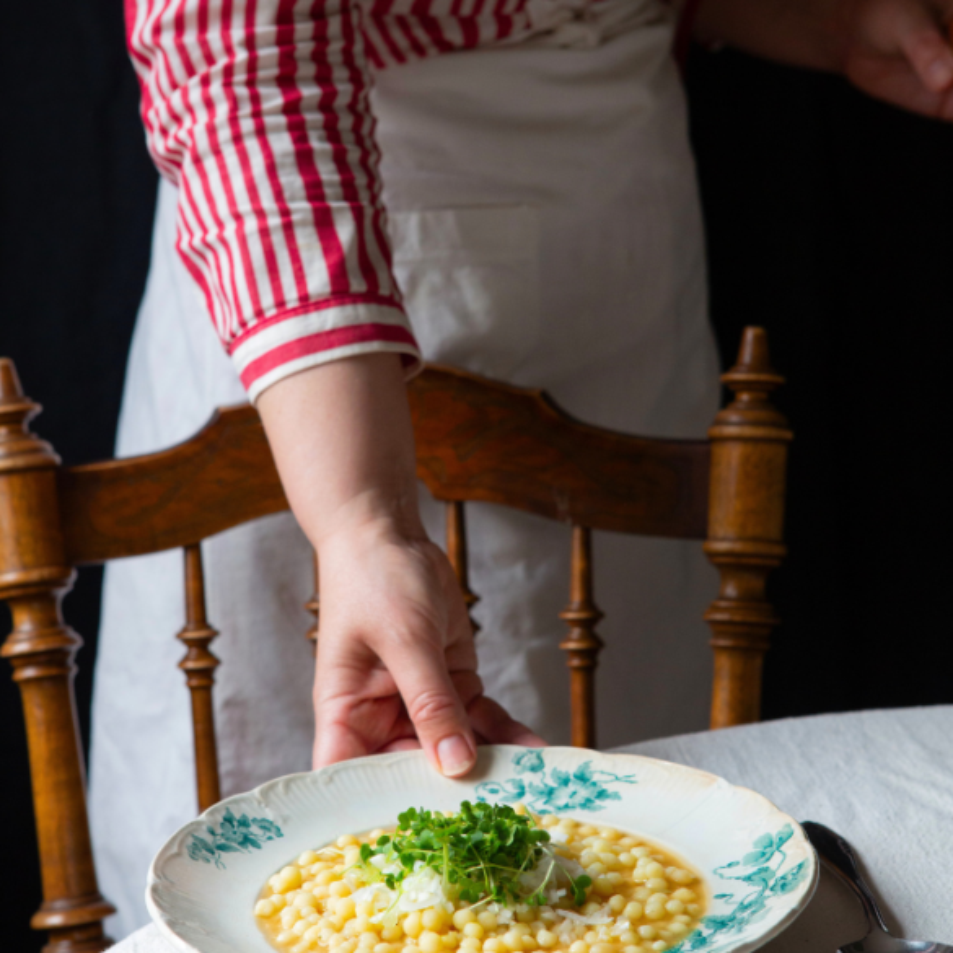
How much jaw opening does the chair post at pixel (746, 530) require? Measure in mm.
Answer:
42 millimetres.
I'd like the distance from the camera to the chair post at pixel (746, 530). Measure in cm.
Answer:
101.3 centimetres.
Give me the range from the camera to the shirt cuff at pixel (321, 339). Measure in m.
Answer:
0.879 metres.
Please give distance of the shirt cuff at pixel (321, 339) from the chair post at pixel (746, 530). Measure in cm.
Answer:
30.2 centimetres.
